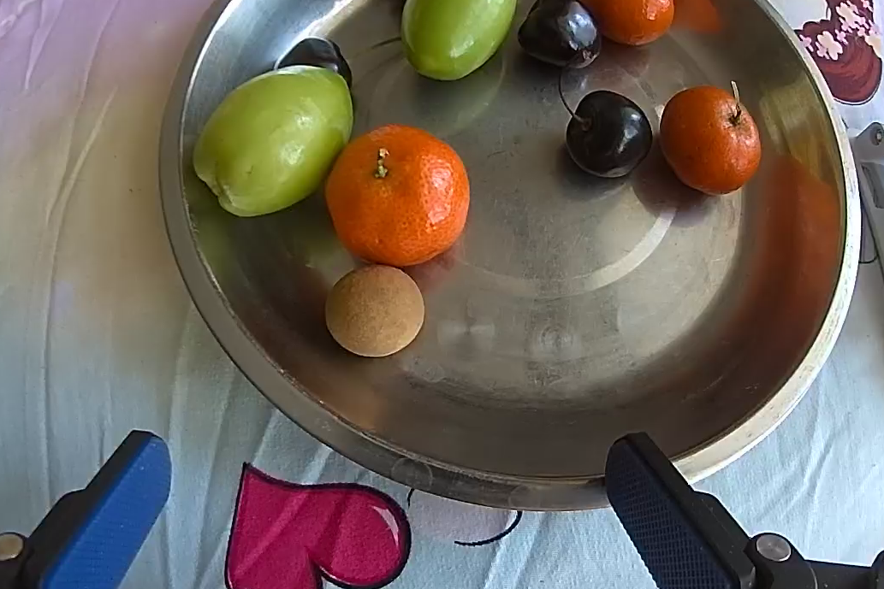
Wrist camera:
What does the brown ball seen at column 376, row 309 measure across, in metres? Answer in a sentence. It's about 0.027m across.
Estimate the distance from the camera to the brown ball seen at column 376, row 309. [metres] Answer in a sentence. I'd say 0.142m.
Looking at this photo, what's the depth of the round tray, in metres? Tell me briefly. Roughly 0.156m from the viewpoint.
